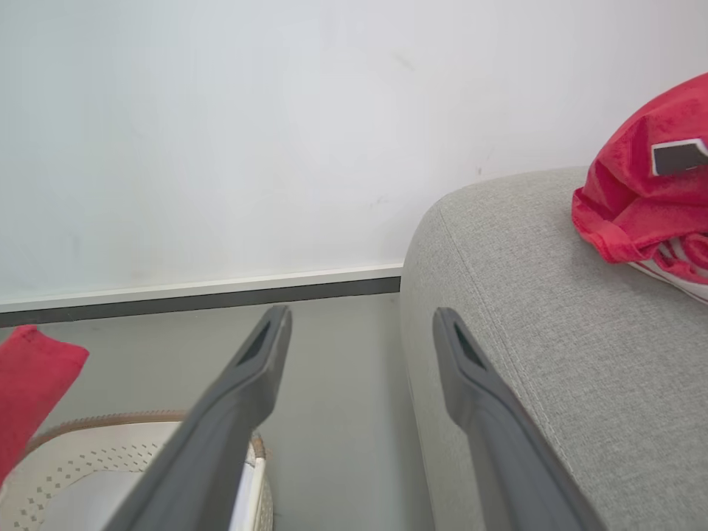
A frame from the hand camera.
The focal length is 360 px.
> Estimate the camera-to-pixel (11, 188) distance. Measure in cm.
Approximately 63.7 cm.
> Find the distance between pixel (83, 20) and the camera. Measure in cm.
Approximately 50.8 cm.
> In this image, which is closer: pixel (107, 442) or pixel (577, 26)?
Pixel (107, 442).
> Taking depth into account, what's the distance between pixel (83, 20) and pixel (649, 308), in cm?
Approximately 72.3 cm.
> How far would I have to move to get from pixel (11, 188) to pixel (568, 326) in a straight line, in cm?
Approximately 86.6 cm.
